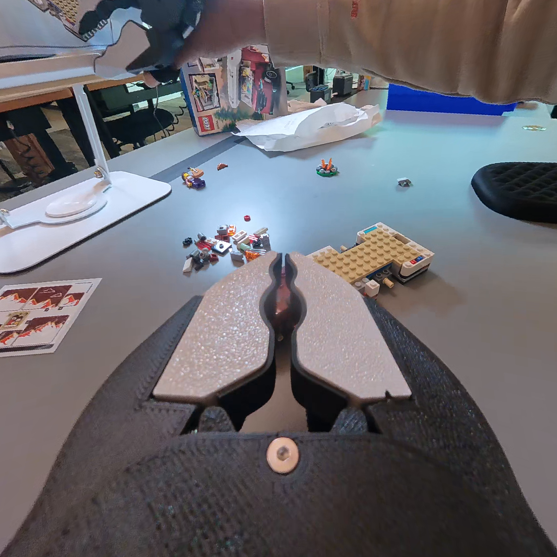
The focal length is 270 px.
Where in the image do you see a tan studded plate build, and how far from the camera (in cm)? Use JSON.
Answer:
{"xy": [373, 257], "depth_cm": 23.1}

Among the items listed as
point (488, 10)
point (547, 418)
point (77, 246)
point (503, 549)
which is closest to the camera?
point (503, 549)

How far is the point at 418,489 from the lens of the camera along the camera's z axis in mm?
46

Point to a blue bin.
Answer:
(448,102)

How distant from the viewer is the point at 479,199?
32.4 centimetres

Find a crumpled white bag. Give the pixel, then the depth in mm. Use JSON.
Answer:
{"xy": [311, 126], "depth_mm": 473}

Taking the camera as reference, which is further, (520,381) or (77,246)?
(77,246)

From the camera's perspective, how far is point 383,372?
0.228 ft

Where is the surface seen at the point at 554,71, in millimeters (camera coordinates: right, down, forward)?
(236, -177, 218)

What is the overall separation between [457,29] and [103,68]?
1.128ft

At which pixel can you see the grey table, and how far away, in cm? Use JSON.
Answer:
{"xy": [483, 350], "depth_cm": 18.5}

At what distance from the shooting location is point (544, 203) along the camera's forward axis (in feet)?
0.895

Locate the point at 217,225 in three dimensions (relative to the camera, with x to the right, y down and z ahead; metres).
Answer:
(-0.074, -0.065, 0.327)

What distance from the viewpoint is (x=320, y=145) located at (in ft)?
1.637

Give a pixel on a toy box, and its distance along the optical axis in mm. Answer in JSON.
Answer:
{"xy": [238, 88], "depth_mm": 565}

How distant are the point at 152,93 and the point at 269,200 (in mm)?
1913

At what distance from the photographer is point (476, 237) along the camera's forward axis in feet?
0.891

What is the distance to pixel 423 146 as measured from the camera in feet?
1.519

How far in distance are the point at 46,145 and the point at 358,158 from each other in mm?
1882

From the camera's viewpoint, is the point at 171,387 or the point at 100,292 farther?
the point at 100,292

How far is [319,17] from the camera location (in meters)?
0.258

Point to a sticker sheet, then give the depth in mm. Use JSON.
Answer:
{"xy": [25, 316], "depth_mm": 242}
